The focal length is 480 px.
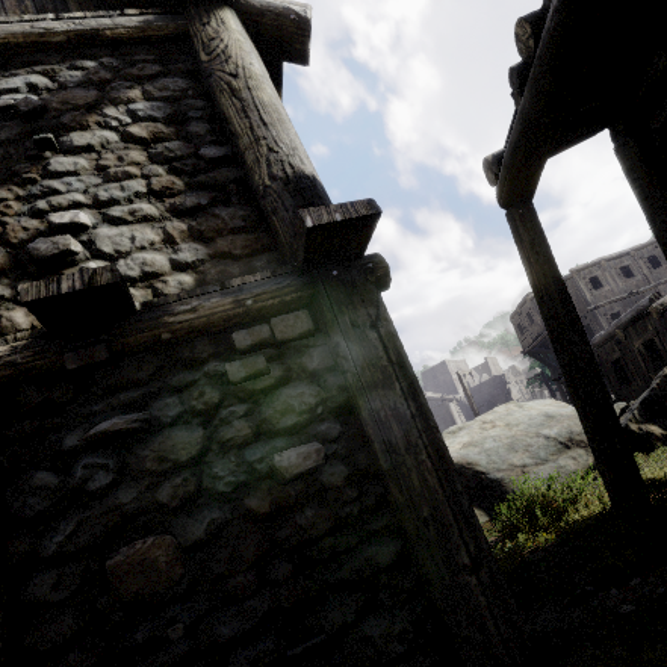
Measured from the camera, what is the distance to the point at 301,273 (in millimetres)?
3446

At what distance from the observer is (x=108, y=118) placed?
4.02m

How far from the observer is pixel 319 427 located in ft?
10.4

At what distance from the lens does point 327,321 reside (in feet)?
11.1

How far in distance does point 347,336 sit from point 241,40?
2.95m

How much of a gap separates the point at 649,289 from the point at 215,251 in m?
33.1

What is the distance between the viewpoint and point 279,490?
9.85ft

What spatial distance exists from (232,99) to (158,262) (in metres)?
1.56

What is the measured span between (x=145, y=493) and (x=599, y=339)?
17440mm

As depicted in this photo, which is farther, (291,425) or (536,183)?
(536,183)

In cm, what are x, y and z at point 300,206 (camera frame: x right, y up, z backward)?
(-22, 93, -359)

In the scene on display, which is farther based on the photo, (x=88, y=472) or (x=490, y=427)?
(x=490, y=427)

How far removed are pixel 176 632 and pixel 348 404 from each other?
59.8 inches

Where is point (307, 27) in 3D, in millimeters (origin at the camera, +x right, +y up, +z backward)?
(-220, 2880, -4560)

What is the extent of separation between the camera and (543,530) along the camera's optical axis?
6389 mm

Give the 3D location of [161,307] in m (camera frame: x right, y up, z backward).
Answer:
(-1.11, 0.17, -3.34)

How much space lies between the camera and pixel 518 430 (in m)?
11.6

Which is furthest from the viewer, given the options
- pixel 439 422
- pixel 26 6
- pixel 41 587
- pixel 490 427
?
pixel 439 422

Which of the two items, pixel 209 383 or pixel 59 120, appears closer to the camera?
pixel 209 383

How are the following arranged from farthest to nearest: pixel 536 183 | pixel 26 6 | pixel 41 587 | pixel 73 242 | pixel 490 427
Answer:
pixel 490 427 > pixel 536 183 > pixel 26 6 > pixel 73 242 > pixel 41 587

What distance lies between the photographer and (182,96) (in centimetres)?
422

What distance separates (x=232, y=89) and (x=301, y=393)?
2618 mm

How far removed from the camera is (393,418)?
122 inches
